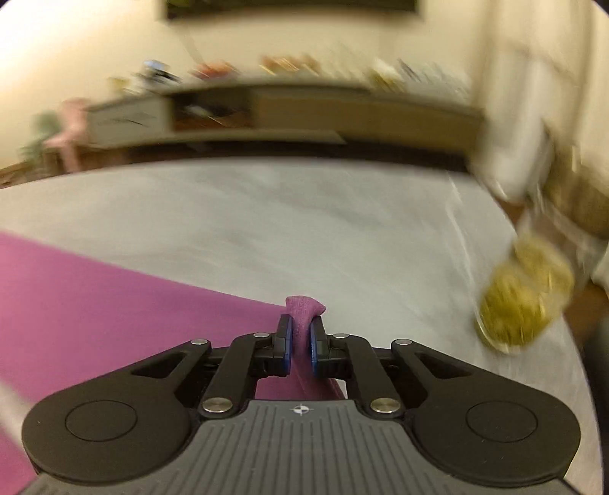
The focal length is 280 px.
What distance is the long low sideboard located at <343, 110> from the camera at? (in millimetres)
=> ~1166 millimetres.
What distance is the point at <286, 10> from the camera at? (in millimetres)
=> ~1110 millimetres.
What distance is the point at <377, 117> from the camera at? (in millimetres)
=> ~1160 millimetres.
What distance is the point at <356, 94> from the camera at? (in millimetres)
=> ~1111 millimetres.
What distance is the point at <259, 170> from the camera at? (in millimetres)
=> ~361 millimetres.
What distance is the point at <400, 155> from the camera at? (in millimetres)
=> ~1325 millimetres.
